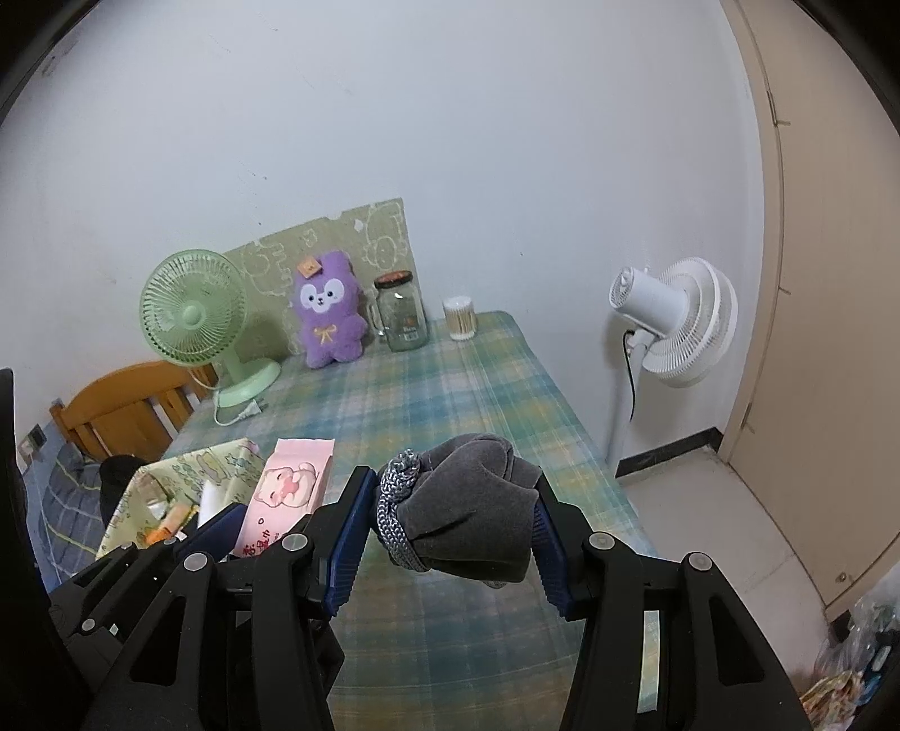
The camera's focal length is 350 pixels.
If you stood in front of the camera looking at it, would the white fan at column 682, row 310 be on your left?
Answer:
Yes
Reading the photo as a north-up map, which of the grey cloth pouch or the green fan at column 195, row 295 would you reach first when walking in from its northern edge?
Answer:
The green fan
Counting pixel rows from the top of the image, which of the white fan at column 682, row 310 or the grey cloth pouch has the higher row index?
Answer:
The grey cloth pouch
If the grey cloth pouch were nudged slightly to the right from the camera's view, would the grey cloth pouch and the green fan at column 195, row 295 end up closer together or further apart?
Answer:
Further apart
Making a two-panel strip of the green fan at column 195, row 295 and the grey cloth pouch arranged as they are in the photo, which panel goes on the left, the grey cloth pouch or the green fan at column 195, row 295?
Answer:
The green fan
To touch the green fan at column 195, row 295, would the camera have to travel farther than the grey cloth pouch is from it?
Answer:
Yes
